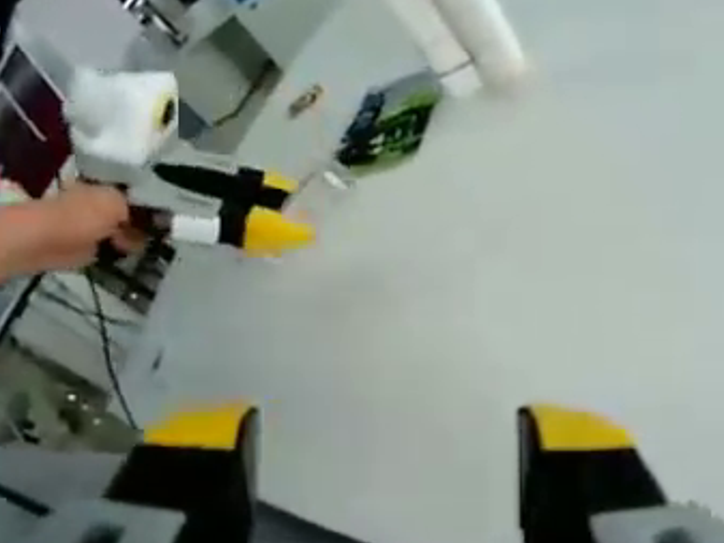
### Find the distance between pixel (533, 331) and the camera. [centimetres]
23.6 centimetres

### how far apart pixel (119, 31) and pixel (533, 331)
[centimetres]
488.4 centimetres

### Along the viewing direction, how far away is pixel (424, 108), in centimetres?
42.3 centimetres

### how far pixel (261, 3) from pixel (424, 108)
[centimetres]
283.1 centimetres

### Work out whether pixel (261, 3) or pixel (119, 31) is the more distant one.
Pixel (119, 31)

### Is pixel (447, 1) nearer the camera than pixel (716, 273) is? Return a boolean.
False

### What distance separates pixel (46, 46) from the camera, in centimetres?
312.6 centimetres

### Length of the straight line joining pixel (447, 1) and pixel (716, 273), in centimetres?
28.1 centimetres

